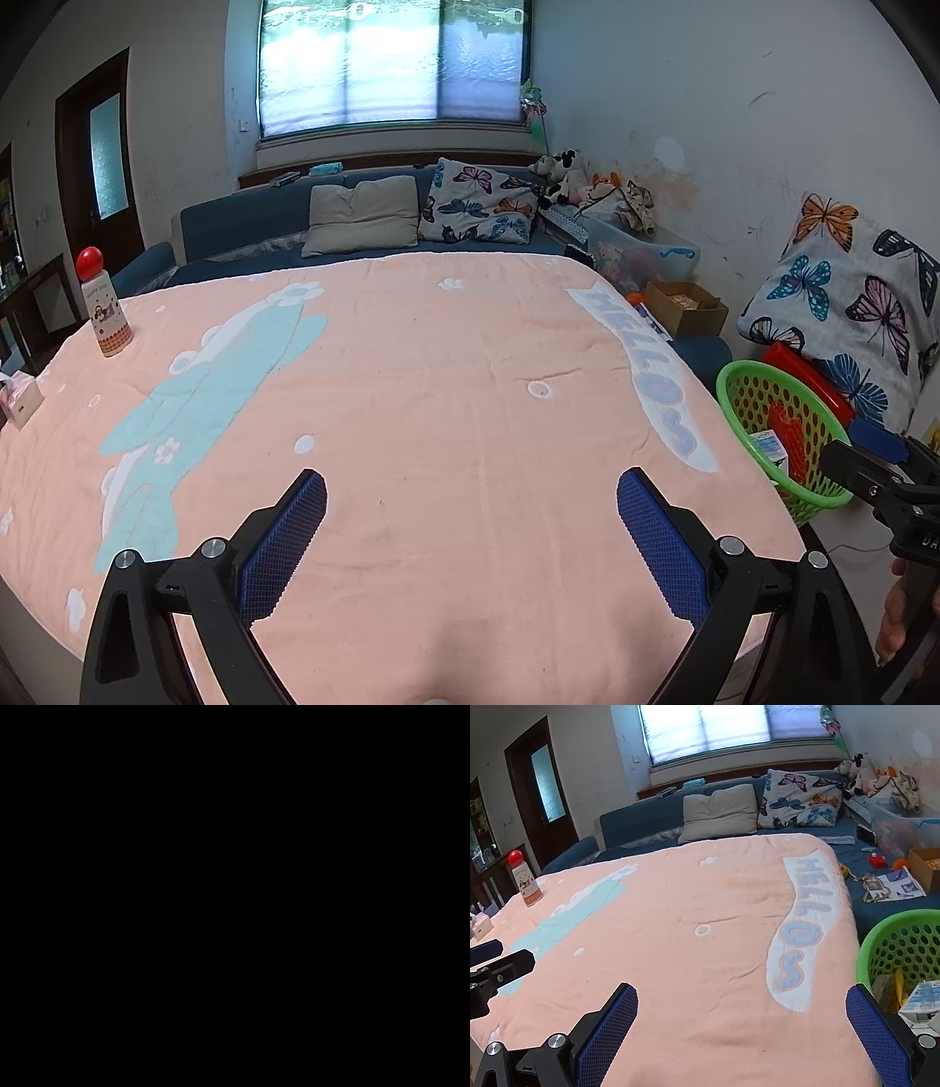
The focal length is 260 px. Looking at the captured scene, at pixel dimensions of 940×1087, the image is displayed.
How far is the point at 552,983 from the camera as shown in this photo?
1.196ft

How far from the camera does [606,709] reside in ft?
6.039

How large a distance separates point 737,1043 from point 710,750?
2.888m

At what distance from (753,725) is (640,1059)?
290.8 cm

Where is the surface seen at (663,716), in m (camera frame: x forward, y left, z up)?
(2.396, 0.537, 2.011)

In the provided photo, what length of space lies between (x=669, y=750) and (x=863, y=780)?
207.8cm

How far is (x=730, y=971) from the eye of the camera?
0.302 m

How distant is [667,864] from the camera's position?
26.52 inches

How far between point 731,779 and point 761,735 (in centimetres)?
83.2

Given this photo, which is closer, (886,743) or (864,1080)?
(864,1080)

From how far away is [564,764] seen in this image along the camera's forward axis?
7.105 ft

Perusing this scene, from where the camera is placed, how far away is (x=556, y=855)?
9.828 ft

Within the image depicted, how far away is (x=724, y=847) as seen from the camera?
0.674m

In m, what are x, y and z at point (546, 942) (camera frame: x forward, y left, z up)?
(0.499, 0.362, -0.096)

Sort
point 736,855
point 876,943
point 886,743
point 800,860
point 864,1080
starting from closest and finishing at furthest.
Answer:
point 864,1080
point 876,943
point 800,860
point 736,855
point 886,743

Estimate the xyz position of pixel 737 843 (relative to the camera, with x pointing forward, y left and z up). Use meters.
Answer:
(0.689, -0.085, 0.143)

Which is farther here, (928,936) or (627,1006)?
(928,936)

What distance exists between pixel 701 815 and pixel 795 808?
722 mm

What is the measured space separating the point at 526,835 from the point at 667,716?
219.1 cm

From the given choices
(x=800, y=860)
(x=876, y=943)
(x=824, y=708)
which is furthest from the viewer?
(x=824, y=708)

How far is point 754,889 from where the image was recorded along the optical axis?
0.455m

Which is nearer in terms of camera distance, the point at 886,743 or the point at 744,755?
the point at 886,743

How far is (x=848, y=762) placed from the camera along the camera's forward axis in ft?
5.138
